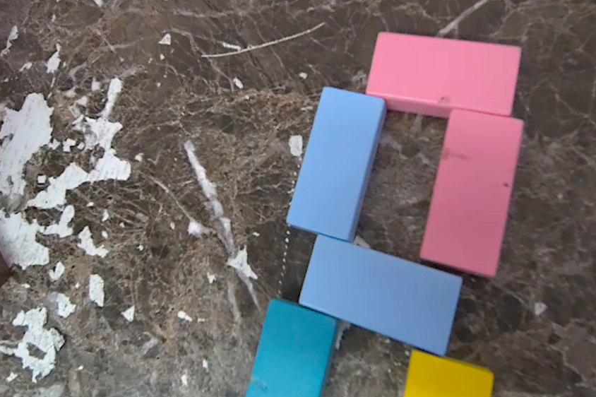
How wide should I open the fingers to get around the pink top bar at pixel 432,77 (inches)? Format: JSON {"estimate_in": 1.2}
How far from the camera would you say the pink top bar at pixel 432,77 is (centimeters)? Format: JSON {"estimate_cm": 20.4}
